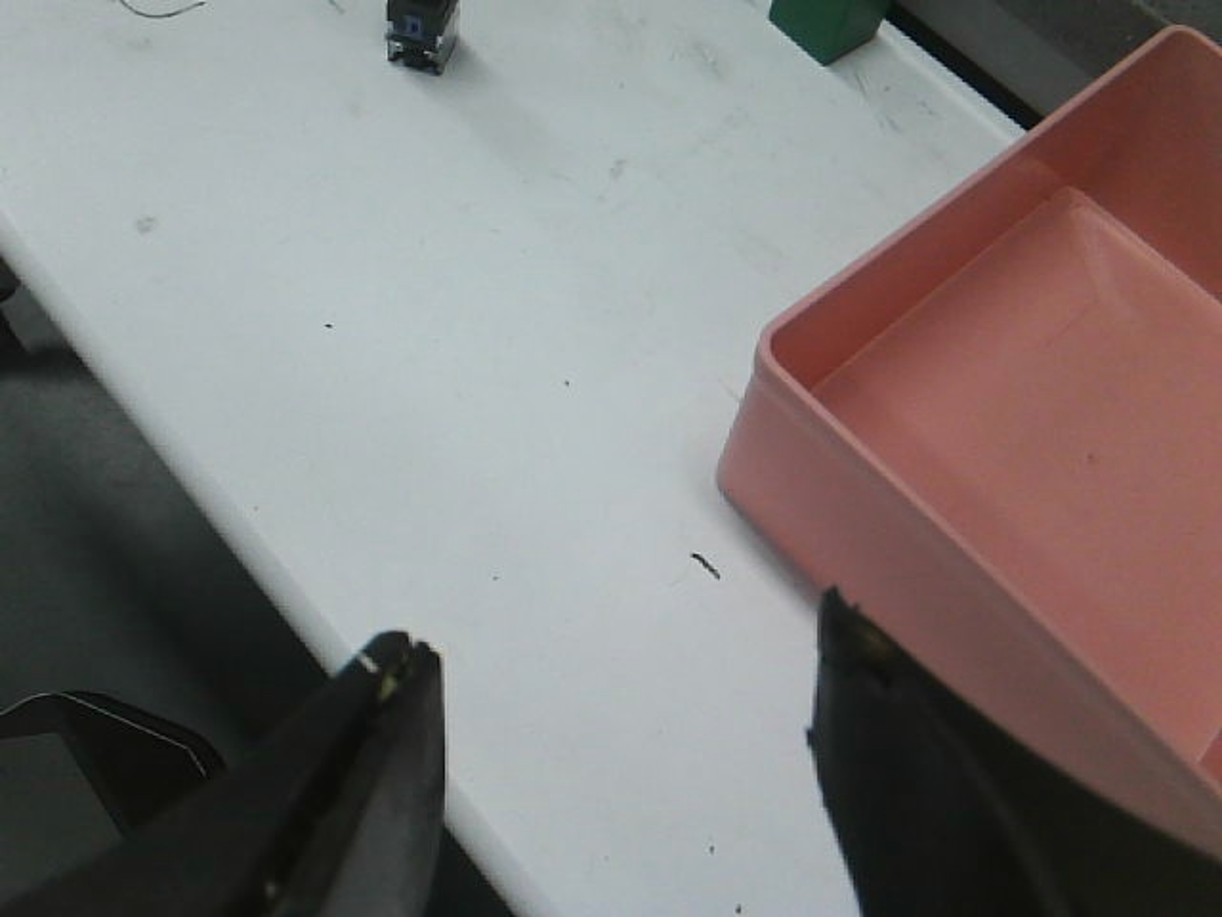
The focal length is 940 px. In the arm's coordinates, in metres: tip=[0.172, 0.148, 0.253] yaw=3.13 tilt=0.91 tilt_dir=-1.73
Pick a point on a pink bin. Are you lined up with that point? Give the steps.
Pink bin: at (978, 434)
Spot straight below the gripper: (500, 889)
Error right in the picture ≈ 0.211 m
Error up in the picture ≈ 0.188 m
Picture right, in the arm's axes = (cos(yaw), sin(yaw)) = (cos(3.13), sin(3.13)) = (-1.000, 0.012)
Picture up, in the arm's axes = (-sin(yaw), cos(yaw)) = (-0.012, -1.000)
Move = error right × picture right + error up × picture up = 0.211 × (-1.000, 0.012) + 0.188 × (-0.012, -1.000) = (-0.213, -0.185) m
New position = tip + move = (0.172, 0.148) + (-0.213, -0.185) = (-0.041, -0.037) m
Distance to move = √((-0.213)² + (-0.185)²) = 0.282 m
Lined up (within 0.02 m)? 0.282 ≥ 0.02, so no
